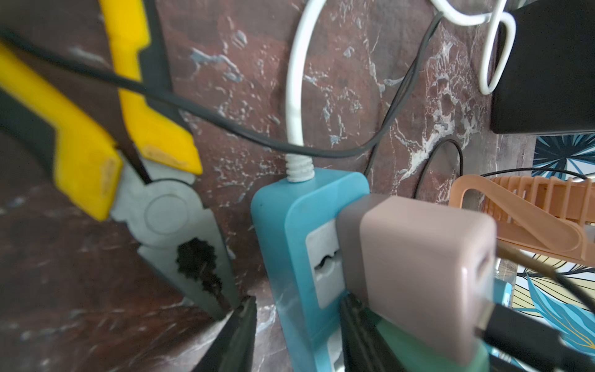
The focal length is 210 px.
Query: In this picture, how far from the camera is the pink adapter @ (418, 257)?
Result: 3 inches
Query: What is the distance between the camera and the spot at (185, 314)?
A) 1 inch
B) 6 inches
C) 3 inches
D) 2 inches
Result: C
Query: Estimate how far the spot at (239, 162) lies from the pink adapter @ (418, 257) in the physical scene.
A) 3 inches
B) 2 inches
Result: A
